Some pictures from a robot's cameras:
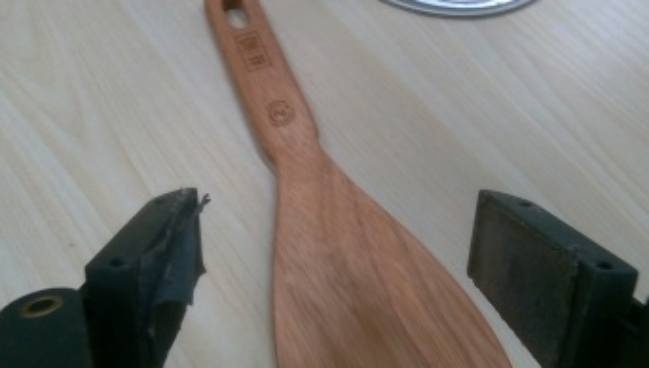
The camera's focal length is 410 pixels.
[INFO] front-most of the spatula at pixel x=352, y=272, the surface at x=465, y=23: spatula at pixel x=352, y=272
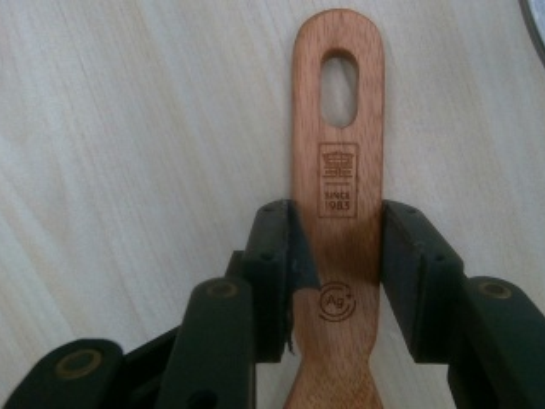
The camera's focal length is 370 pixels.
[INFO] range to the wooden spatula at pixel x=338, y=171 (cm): 8
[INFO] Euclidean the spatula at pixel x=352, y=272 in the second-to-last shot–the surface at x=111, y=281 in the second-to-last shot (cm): 10
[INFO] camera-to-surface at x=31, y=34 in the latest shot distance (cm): 11
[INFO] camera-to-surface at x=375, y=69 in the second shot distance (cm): 8
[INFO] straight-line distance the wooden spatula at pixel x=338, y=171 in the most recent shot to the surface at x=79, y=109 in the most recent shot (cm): 8
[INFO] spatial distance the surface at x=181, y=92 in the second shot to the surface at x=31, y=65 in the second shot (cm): 5
